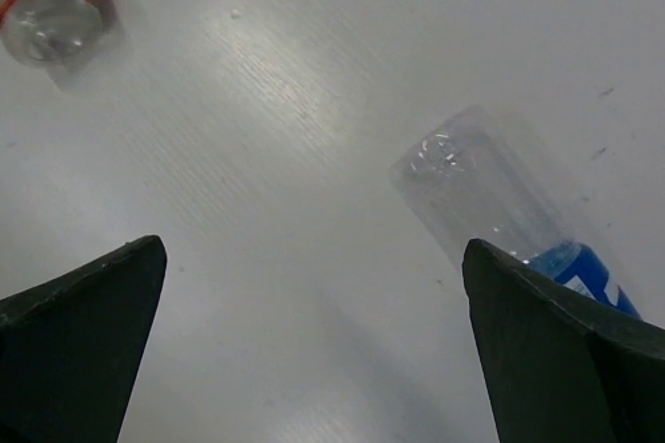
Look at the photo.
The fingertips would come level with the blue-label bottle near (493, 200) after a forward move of 0.113 m.
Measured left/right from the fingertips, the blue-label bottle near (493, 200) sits 0.102 m right.
